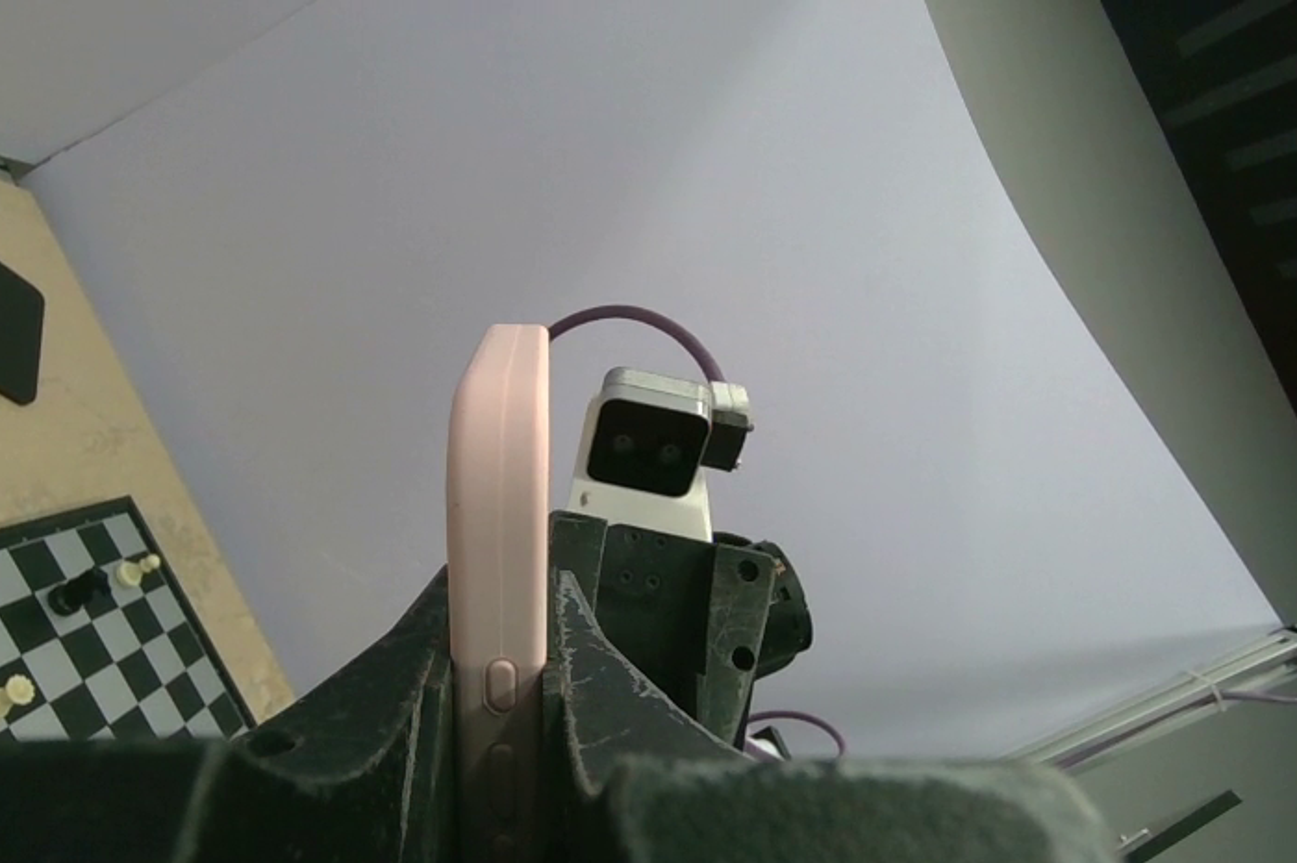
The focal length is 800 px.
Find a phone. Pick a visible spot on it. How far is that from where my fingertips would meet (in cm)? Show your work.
Where the fingertips would meet: pixel (508, 582), depth ≈ 14.8 cm
Phone: pixel (497, 445), depth ≈ 9.7 cm
Ahead = object depth - fingertip depth = 9.7 - 14.8 = -5.1 cm
Right of the fingertips ≈ 0.1 cm
Down from the fingertips ≈ -2.5 cm
Distance = √(ahead² + right² + down²) = √((-5.1)² + 0.1² + (-2.5)²) = 5.7 cm
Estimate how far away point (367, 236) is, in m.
0.847
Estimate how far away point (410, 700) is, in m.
0.085
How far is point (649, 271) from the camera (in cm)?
83.4
